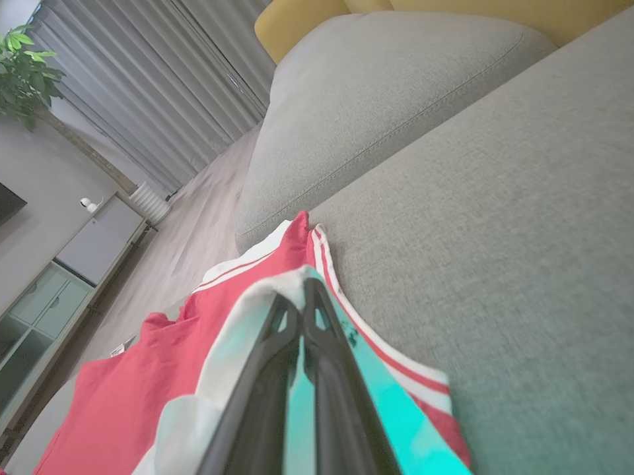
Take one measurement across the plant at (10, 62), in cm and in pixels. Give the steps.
Real size ≈ 70.3 cm
Edge pixels: (2, 114), (17, 26)
Apparent size = √((17 − 2)² + (114 − 26)²) = 89 px
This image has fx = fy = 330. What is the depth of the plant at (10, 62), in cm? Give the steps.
Distance from the camera = focal length × real size / apparent size = 330 × 70.3 / 89 = 260.7 cm
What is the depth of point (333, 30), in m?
1.375
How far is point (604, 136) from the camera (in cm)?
16.2
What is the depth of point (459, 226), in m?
0.182
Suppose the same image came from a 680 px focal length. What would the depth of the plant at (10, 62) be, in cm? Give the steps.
Distance from the camera = focal length × real size / apparent size = 680 × 70.3 / 89 = 537.1 cm
